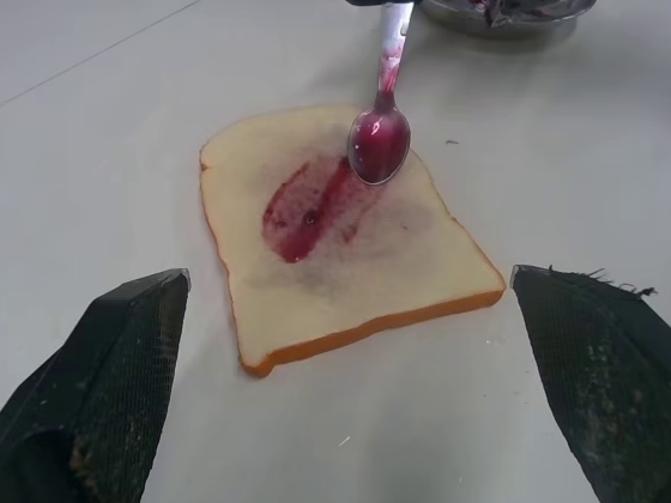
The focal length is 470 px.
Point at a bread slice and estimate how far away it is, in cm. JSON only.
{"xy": [336, 260], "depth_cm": 19.3}
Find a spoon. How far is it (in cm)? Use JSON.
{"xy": [379, 137], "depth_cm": 20.6}
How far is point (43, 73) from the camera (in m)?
0.291
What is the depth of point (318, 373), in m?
0.176
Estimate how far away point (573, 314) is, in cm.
7.9
